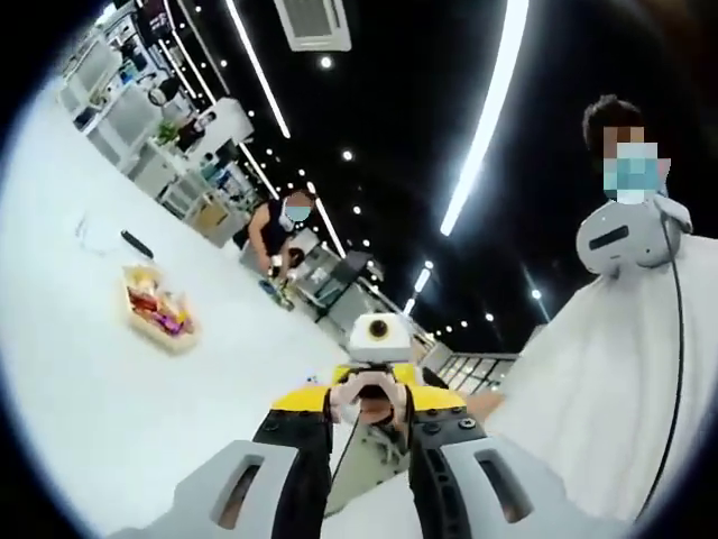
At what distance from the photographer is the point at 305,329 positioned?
1.468 metres

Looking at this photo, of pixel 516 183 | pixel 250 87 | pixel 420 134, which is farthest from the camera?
pixel 250 87

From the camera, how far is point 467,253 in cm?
353.8

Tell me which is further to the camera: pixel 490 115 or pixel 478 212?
pixel 478 212

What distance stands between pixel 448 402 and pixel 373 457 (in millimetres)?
2468

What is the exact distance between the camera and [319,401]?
92mm

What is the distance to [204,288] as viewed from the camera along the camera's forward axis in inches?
25.34

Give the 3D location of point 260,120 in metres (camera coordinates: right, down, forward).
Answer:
(-2.366, -3.572, 4.289)

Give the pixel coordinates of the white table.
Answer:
(90, 404)

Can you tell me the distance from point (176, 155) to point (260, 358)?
343.1 centimetres

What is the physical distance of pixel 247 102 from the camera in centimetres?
390.0

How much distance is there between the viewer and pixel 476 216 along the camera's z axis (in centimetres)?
285.5

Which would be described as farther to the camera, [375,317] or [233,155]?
[233,155]

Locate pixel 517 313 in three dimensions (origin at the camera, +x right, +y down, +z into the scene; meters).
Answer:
(2.745, 0.684, 3.547)

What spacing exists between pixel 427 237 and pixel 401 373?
4062 mm

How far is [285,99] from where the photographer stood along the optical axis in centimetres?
323.7

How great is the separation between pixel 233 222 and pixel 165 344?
14.682 ft

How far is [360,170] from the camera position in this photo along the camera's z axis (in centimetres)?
382.5
